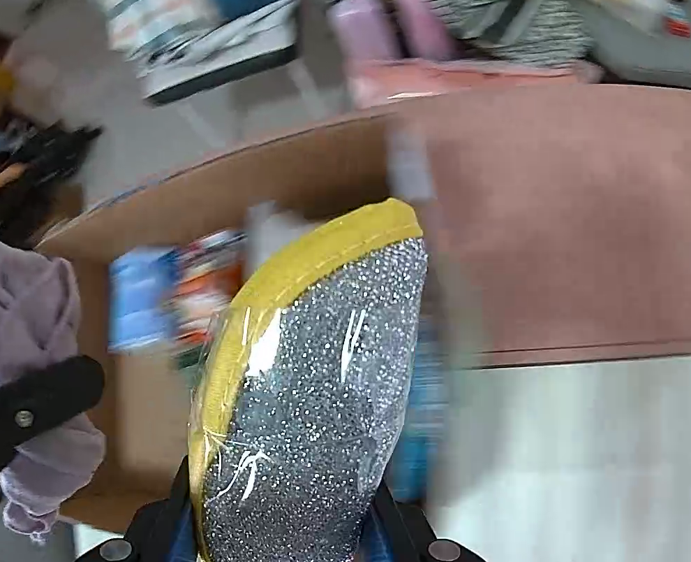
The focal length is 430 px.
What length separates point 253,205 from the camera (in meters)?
0.340

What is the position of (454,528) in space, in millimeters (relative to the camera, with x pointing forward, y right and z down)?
(268, 85, 173)

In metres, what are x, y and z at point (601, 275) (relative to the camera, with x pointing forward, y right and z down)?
(0.286, 0.195, -0.012)

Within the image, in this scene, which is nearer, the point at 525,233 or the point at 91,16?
the point at 525,233

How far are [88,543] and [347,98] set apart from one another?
130.0cm

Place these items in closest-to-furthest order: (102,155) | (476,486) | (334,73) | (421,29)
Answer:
(476,486) < (421,29) < (334,73) < (102,155)

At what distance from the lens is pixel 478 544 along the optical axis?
0.259 meters

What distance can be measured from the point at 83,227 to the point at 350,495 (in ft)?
1.145

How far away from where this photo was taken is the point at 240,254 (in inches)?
12.98

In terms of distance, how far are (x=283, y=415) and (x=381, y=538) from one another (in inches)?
1.34

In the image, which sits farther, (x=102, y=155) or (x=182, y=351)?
(x=102, y=155)

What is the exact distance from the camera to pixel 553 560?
0.784ft

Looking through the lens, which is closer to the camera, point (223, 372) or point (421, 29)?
point (223, 372)

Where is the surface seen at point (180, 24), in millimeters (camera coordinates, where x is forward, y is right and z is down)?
(817, -342, -611)

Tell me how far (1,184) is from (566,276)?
1.782 metres

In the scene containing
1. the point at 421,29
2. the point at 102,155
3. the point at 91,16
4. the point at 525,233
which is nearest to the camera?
the point at 525,233

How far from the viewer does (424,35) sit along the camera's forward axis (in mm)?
792

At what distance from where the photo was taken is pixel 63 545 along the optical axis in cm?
34.9

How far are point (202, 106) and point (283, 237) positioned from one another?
1393mm

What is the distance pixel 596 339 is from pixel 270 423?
0.908 ft

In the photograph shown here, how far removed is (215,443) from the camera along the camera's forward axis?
86mm

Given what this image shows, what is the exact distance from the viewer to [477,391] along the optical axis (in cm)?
29.1

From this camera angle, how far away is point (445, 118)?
35.5 cm
